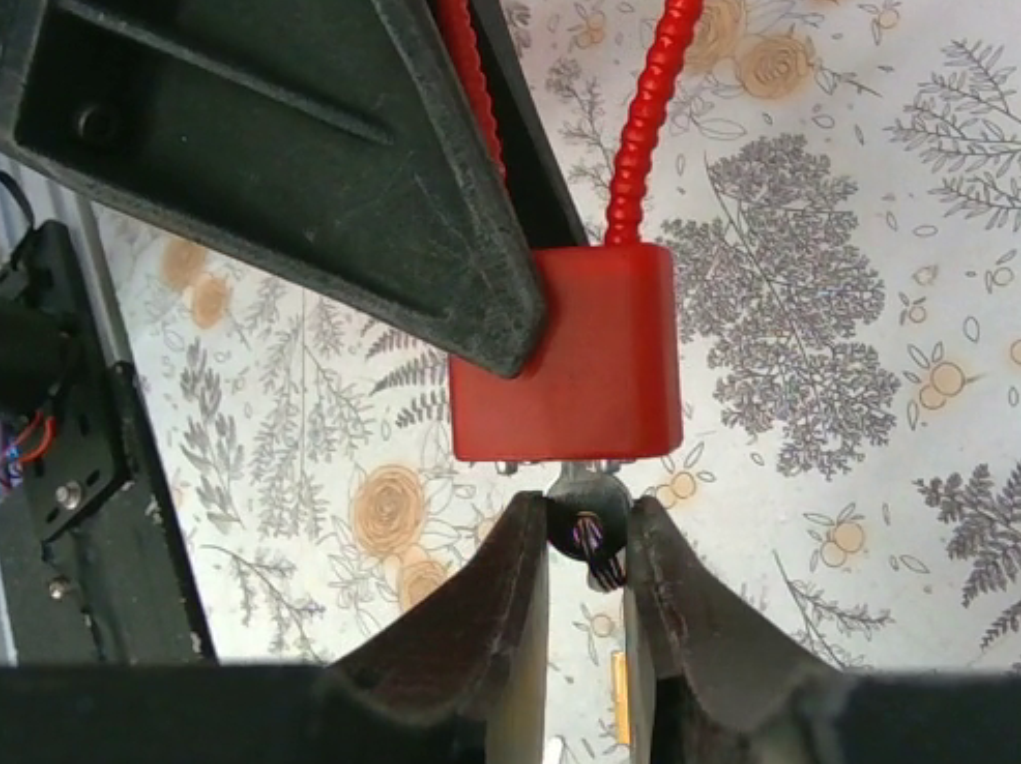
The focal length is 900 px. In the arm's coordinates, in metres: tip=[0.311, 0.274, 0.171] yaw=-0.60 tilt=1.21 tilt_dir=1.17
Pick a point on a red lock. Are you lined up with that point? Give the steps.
Red lock: pixel (589, 406)
Where the gripper would land if lowered vertically: (828, 591)
Error right in the picture: about 0.012 m (measured parallel to the ground, though from here the point appears left of the landing spot)
Error up in the picture: about 0.011 m
Picture right, in the arm's axes = (cos(yaw), sin(yaw)) = (cos(-0.60), sin(-0.60)) = (0.825, -0.565)
Picture up, in the arm's axes = (-sin(yaw), cos(yaw)) = (0.565, 0.825)
Move = error right * picture right + error up * picture up = 0.012 * (0.825, -0.565) + 0.011 * (0.565, 0.825) = (0.016, 0.002) m
New position = tip + move = (0.311, 0.274) + (0.016, 0.002) = (0.327, 0.276) m
Length of the move = sqrt(0.016^2 + 0.002^2) = 0.016 m
Lined up (within 0.02 m)? 0.016 < 0.02, so yes
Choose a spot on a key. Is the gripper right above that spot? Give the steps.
Key: pixel (589, 497)
Where the gripper would land if lowered vertically: (828, 591)
Error right in the picture: about 0.006 m (measured parallel to the ground, though from here the point appears left of the landing spot)
Error up in the picture: about 0.000 m
Picture right, in the arm's axes = (cos(yaw), sin(yaw)) = (cos(-0.60), sin(-0.60)) = (0.825, -0.565)
Picture up, in the arm's axes = (-sin(yaw), cos(yaw)) = (0.565, 0.825)
Move = error right * picture right + error up * picture up = 0.006 * (0.825, -0.565) + 0.000 * (0.565, 0.825) = (0.005, -0.003) m
New position = tip + move = (0.311, 0.274) + (0.005, -0.003) = (0.316, 0.271) m
Length of the move = sqrt(0.005^2 + (-0.003)^2) = 0.006 m
Lined up (within 0.02 m)? 0.006 < 0.02, so yes
